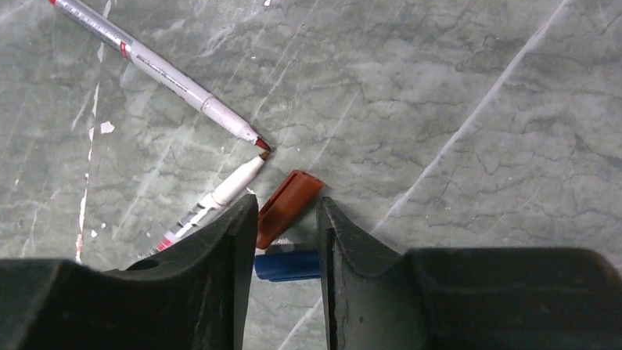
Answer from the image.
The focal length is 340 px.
Question: If the image's left-right axis were kept as is, which side of the pen at (73, 8) would the red-brown cap at (300, 188) be on: right or left?
A) left
B) right
Answer: B

Question: If the camera were centred on the pen at (73, 8) and should pan to centre the red-brown cap at (300, 188), which pan direction would be an error, left or right?
A) left
B) right
Answer: A

Question: If the photo were a map with north at the top, would the red-brown cap at (300, 188) be south of the pen at (73, 8)?
A) yes
B) no
Answer: A

